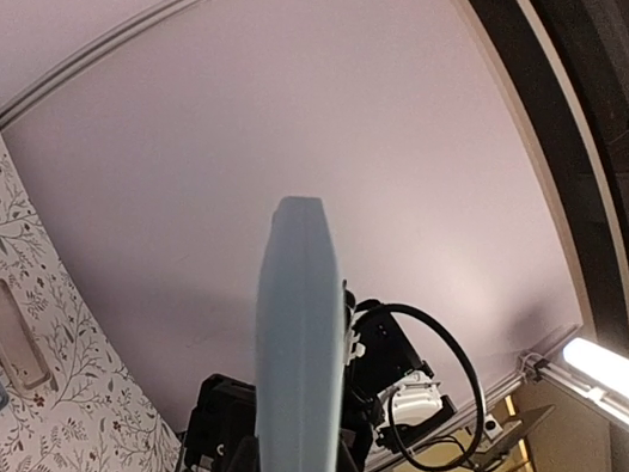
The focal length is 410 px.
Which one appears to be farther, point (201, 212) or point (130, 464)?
point (201, 212)

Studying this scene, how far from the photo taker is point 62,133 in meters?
0.645

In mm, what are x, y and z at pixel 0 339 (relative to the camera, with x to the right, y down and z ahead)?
(-367, 121, 369)

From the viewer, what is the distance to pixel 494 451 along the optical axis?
0.716 m

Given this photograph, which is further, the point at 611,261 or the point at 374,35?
the point at 611,261

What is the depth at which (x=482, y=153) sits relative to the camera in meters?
0.783

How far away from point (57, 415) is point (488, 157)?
87.0cm

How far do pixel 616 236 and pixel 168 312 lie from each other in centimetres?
229.3

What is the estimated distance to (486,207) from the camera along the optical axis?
0.794m

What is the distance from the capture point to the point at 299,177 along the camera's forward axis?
2.388 feet

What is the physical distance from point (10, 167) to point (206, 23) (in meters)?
0.445

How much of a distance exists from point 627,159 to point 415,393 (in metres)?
2.274

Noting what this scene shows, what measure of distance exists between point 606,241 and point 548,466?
123.68 inches

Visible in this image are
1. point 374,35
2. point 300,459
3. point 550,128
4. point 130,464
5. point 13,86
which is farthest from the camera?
point 550,128

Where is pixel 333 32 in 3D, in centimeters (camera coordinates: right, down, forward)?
(3.9, -38.7, 71.3)

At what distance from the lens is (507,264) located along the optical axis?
2.676 feet

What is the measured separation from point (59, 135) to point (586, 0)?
2.400m

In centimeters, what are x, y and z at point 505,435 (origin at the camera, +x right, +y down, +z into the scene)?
(42.8, 43.5, 76.2)

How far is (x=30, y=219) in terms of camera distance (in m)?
0.575

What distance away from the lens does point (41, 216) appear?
0.648m

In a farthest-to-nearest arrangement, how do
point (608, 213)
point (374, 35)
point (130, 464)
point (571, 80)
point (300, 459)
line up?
point (608, 213)
point (571, 80)
point (374, 35)
point (130, 464)
point (300, 459)

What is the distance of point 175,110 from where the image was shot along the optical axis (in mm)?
680
